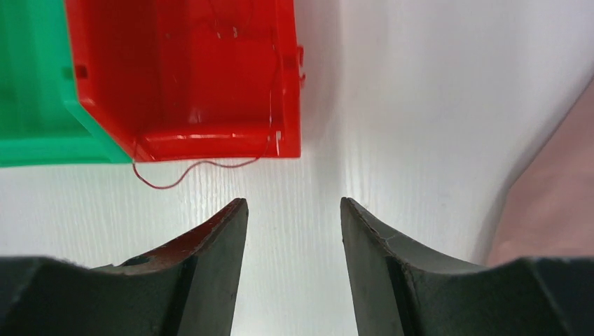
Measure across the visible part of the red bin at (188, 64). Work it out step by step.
Actual size ≈ 12.2 cm
Edges: (76, 80), (301, 80)
Size in the image = 301 − 76 = 225 px
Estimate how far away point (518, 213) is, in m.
0.226
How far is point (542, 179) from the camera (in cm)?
21.9
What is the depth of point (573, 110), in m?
0.221
